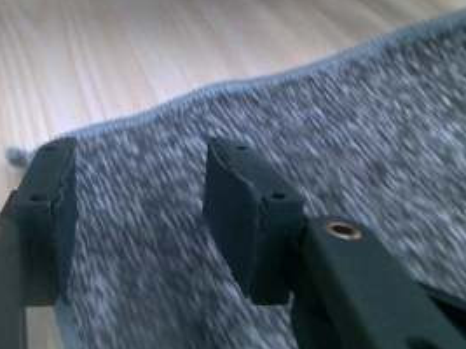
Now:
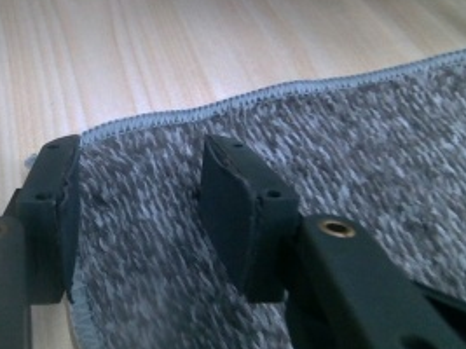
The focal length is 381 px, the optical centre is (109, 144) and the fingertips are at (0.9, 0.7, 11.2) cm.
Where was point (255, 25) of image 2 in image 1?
[194, 38]
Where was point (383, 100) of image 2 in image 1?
[300, 93]
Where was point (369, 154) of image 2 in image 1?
[288, 138]
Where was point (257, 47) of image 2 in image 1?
[197, 58]
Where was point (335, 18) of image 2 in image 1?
[262, 26]
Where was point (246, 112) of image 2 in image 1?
[183, 112]
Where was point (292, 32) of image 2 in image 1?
[226, 41]
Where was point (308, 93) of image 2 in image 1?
[236, 91]
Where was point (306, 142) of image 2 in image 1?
[234, 132]
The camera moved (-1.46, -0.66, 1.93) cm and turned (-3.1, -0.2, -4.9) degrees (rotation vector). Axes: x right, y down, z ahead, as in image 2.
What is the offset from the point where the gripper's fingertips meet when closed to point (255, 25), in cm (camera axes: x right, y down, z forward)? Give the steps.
Same point in image 1: (194, 38)
Lens distortion: small
Without the rotation = (194, 38) rotated by (3.1, 0.2, 4.9) degrees = (207, 23)
Disparity in x = 207 - 255 = -48 px
Pixels from centre = 207 - 109 = 98 px
Depth = (focal length · move right - pixels from centre · move ahead) / disparity = (381 · (-1.46) - 98 · 1.93) / (-48) = (-556.26 - 189.14) / (-48) = -745.4 / (-48) = 15.5 cm
Right of the camera = (x - centre x) · depth / focal length = (255 - 109) · 15.5 / 381 = 5.9 cm
Down from the camera = (y - centre y) · depth / focal length = (25 - 144) · 15.5 / 381 = -4.8 cm
Offset = (right, down, depth) - fingertips = (5.9, -4.8, 15.5) - (0.9, 0.7, 11.2) = (5.0, -5.5, 4.3) cm
Is that point where the fingertips would close? no
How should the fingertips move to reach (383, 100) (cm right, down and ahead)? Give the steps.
Same point in image 1: (300, 93)
Lens distortion: small
Without the rotation = (300, 93) rotated by (3.1, 0.2, 4.9) degrees = (308, 89)
Disparity in x = 308 - 383 = -75 px
Pixels from centre = 308 - 109 = 199 px
Depth = (focal length · move right - pixels from centre · move ahead) / disparity = (381 · (-1.46) - 199 · 1.93) / (-75) = (-556.26 - 384.07) / (-75) = -940.33 / (-75) = 12.5 cm
Right of the camera = (x - centre x) · depth / focal length = (383 - 109) · 12.5 / 381 = 9.0 cm
Down from the camera = (y - centre y) · depth / focal length = (100 - 144) · 12.5 / 381 = -1.4 cm
Offset = (right, down, depth) - fingertips = (9.0, -1.4, 12.5) - (0.9, 0.7, 11.2) = (8.1, -2.1, 1.3) cm
Is that point where the fingertips would close? no
